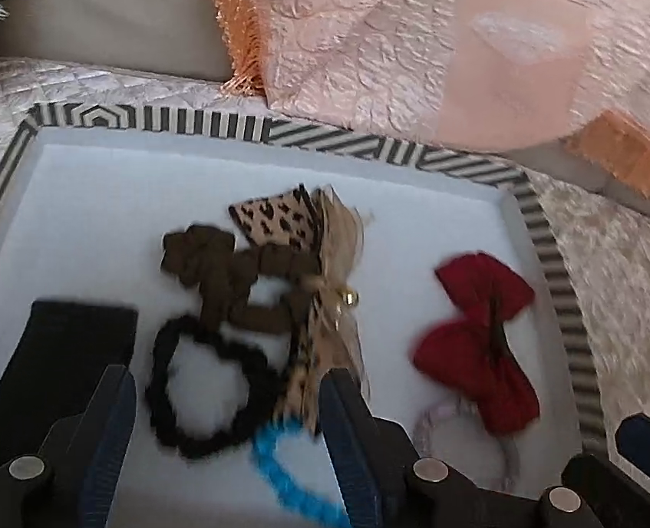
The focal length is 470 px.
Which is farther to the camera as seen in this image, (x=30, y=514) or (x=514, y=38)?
(x=514, y=38)

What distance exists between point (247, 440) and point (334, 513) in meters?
0.05

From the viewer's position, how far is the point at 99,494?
7.2 centimetres

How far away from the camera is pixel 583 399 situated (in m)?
0.23

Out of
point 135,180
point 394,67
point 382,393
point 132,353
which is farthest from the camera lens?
point 394,67

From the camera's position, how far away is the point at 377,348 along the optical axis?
0.791 ft

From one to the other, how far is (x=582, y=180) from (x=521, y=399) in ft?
0.84

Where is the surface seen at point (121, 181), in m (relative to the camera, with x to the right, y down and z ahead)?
(-0.119, -0.050, 0.259)

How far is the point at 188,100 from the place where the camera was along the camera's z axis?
34.2 cm

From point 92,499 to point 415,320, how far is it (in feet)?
0.69

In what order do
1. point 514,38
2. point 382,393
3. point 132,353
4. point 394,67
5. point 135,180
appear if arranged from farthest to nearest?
point 394,67 > point 514,38 > point 135,180 > point 382,393 > point 132,353

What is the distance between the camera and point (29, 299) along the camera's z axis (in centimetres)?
20.4

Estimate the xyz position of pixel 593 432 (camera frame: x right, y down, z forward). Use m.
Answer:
(0.149, 0.087, 0.215)

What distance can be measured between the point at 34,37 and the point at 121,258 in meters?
0.28

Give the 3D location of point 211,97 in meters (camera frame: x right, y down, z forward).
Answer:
(-0.085, -0.131, 0.348)

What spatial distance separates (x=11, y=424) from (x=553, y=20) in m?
0.39

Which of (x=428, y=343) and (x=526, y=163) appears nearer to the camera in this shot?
(x=428, y=343)

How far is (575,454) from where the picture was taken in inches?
8.68

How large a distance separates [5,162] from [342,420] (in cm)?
22.5

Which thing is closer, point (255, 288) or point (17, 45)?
point (255, 288)

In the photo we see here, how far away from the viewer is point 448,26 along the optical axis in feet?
1.00

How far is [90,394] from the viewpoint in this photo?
0.532 feet

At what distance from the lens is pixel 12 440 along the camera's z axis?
0.430ft
